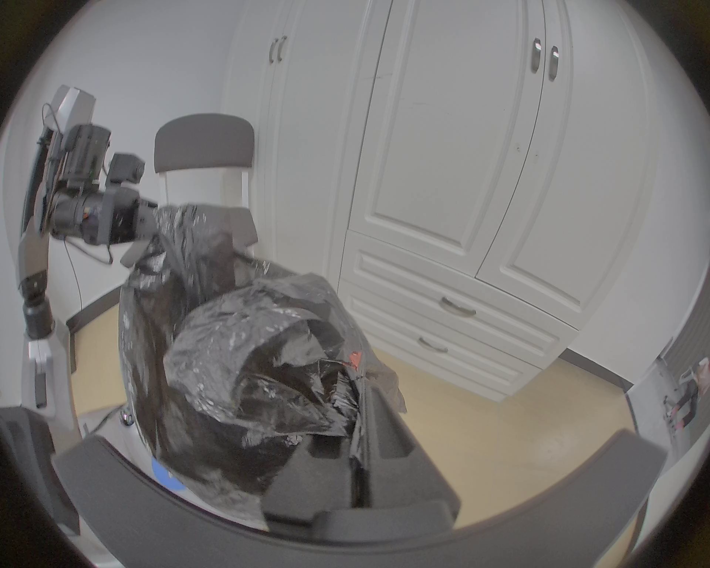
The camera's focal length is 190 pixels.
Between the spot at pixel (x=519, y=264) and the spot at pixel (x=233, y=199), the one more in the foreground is the spot at pixel (x=519, y=264).
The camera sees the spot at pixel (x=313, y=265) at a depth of 73.4 cm.
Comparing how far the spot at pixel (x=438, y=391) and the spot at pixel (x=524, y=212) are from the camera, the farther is the spot at pixel (x=438, y=391).
